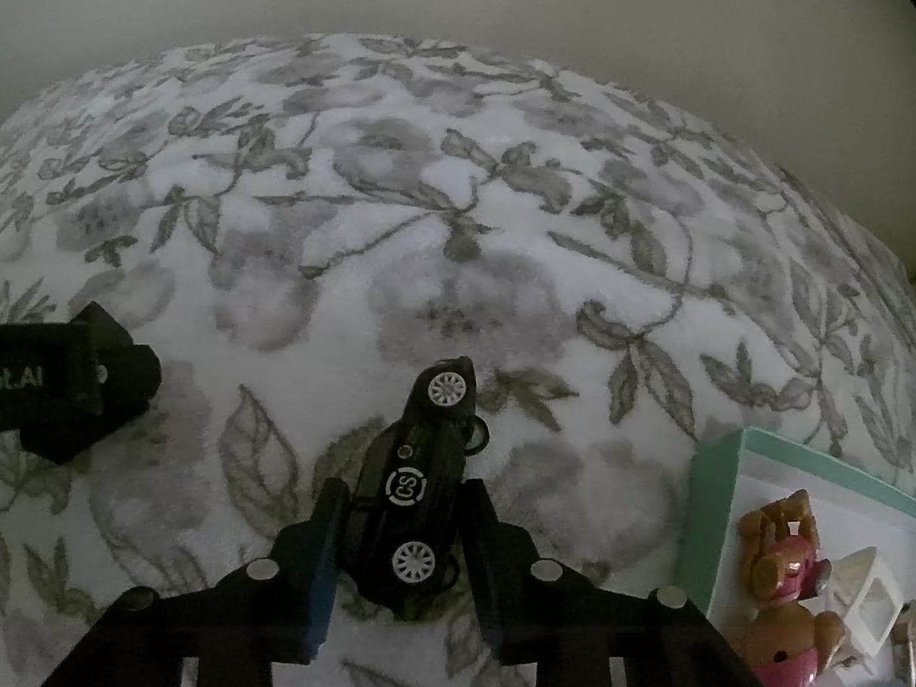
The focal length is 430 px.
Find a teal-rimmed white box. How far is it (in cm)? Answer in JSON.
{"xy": [710, 516], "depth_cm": 10.1}
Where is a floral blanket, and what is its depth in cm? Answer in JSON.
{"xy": [316, 217], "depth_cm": 16.7}
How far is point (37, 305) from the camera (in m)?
0.170
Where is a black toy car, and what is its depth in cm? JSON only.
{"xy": [400, 529], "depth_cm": 10.0}
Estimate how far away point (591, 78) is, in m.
0.262
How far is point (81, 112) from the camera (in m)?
0.290
